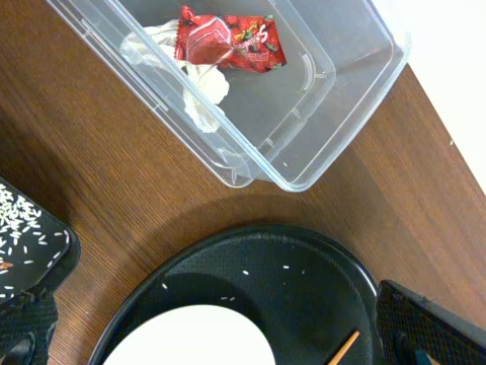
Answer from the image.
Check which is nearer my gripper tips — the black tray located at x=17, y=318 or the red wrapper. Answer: The black tray
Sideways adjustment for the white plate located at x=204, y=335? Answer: 14mm to the left
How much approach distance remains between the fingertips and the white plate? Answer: 154mm
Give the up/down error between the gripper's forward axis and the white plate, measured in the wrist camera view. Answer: 205mm down
